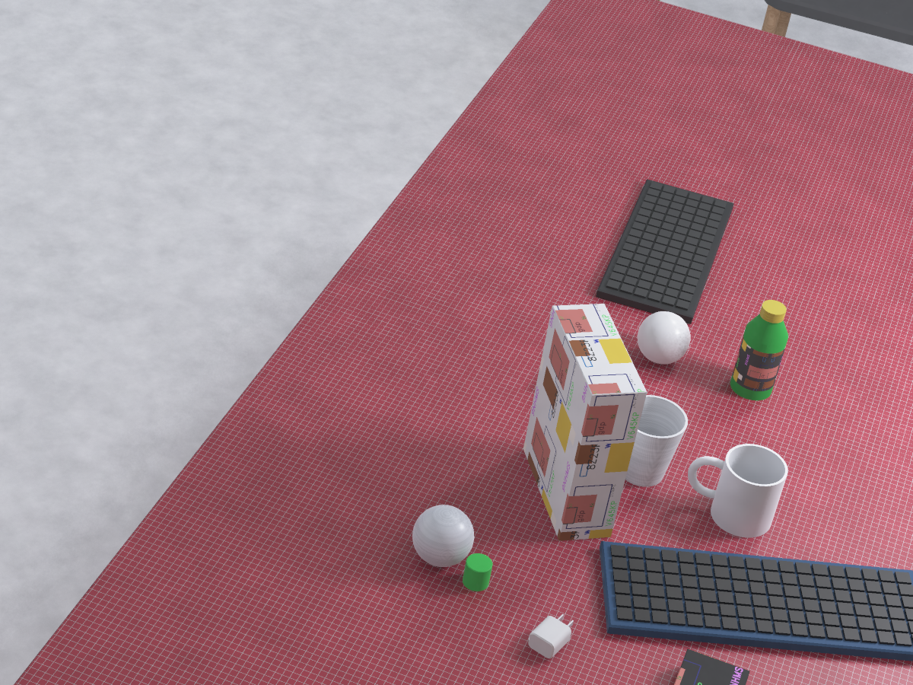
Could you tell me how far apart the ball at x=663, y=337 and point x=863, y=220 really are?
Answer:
0.53 meters
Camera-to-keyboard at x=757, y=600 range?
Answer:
2.00 meters
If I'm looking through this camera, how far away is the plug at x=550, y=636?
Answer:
1.91 meters
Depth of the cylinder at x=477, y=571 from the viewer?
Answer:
1.96 meters
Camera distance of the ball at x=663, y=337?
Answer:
2.29 meters
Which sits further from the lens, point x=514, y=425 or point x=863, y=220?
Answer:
point x=863, y=220
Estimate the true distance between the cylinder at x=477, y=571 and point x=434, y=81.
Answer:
2.37 meters
